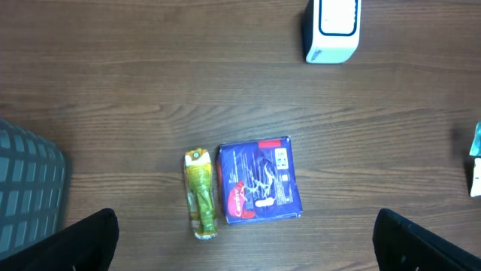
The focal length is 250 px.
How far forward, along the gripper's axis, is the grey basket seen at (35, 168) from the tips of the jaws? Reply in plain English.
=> The grey basket seen at (35, 168) is 19.0 cm ahead.
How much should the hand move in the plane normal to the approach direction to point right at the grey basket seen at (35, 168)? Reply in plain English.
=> Aligning the claw with the grey basket seen at (35, 168) in the end effector's frame takes 26.6 cm left and 10.3 cm down.
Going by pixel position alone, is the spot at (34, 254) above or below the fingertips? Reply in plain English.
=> In the shot, the spot at (34, 254) is below the fingertips.
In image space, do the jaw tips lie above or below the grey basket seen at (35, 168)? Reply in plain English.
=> In the shot, the jaw tips are below the grey basket seen at (35, 168).
